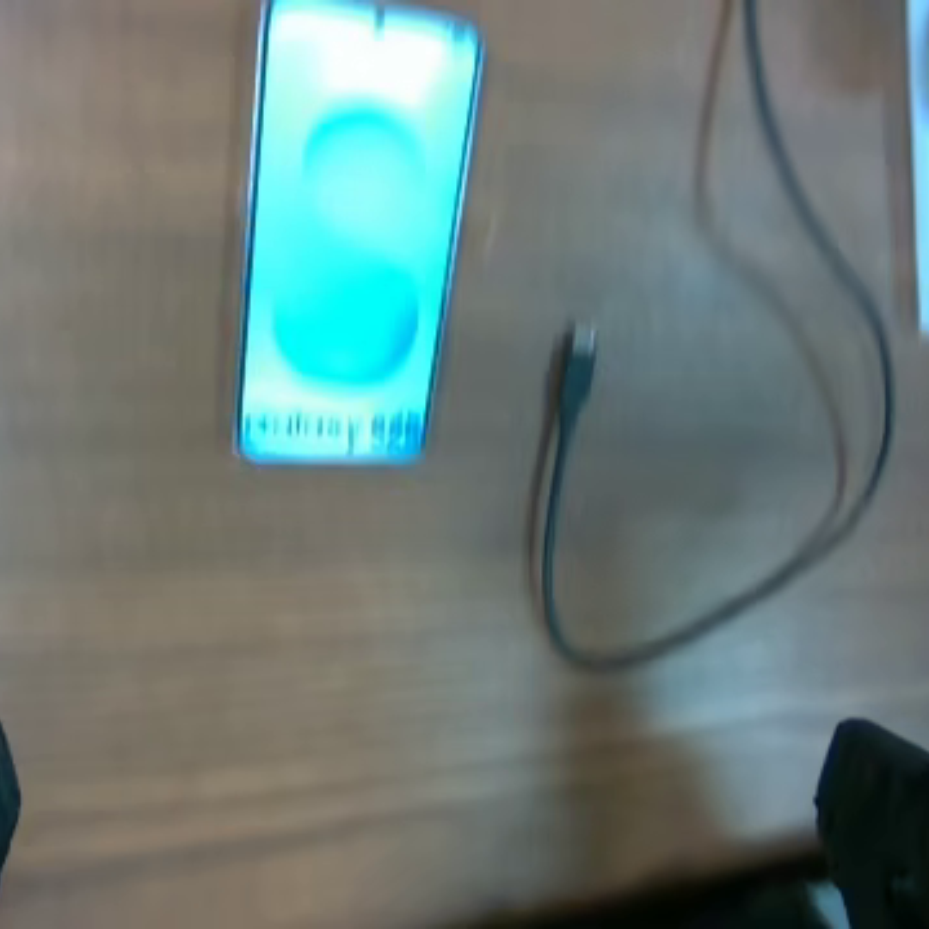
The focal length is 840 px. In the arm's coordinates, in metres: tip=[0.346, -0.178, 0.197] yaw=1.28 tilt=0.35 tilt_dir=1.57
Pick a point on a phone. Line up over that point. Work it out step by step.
Phone: at (370, 68)
Where the gripper would land: (220, 357)
Offset right in the picture ≈ 0.050 m
Offset up in the picture ≈ 0.090 m
Picture right, in the arm's axes = (cos(yaw), sin(yaw)) = (cos(1.28), sin(1.28)) = (0.287, 0.958)
Picture up, in the arm's axes = (-sin(yaw), cos(yaw)) = (-0.958, 0.287)
Move = offset right × picture right + offset up × picture up = 0.050 × (0.287, 0.958) + 0.090 × (-0.958, 0.287) = (-0.072, 0.074) m
Goal = tip + move = (0.346, -0.178) + (-0.072, 0.074) = (0.274, -0.104) m
Distance to move = √((-0.072)² + 0.074²) = 0.103 m
Lined up before moving (within 0.02 m)? 0.103 ≥ 0.02, so no
